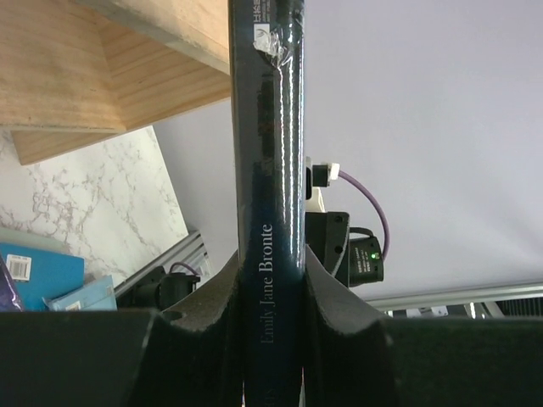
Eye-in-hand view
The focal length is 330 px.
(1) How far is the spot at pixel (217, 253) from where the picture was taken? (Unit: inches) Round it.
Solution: 39 in
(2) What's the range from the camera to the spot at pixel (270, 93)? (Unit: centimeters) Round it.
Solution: 9 cm
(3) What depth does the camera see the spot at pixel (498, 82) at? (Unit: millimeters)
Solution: 693 mm
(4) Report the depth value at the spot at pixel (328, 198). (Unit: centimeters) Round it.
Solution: 85 cm
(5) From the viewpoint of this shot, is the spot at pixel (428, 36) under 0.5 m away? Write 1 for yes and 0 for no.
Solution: 0
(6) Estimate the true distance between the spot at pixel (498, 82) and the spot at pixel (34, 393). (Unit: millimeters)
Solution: 870 mm
